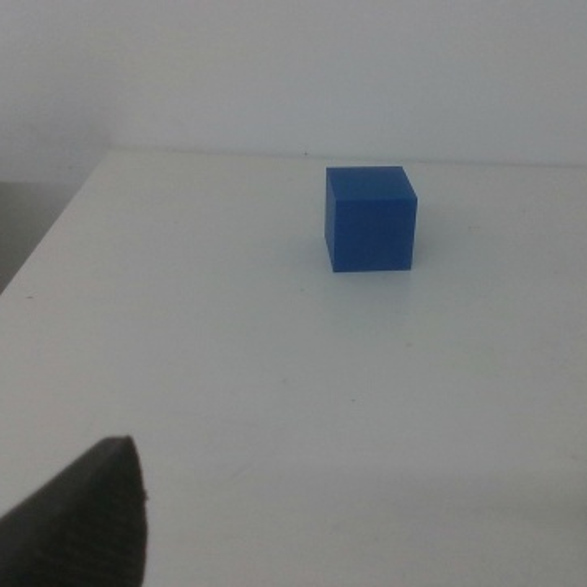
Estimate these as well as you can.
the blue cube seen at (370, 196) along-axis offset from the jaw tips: 13.2 inches
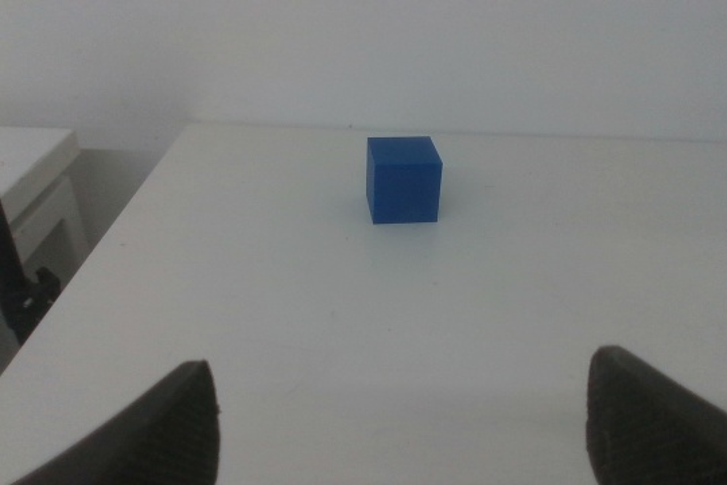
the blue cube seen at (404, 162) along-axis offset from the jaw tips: 13.2 inches
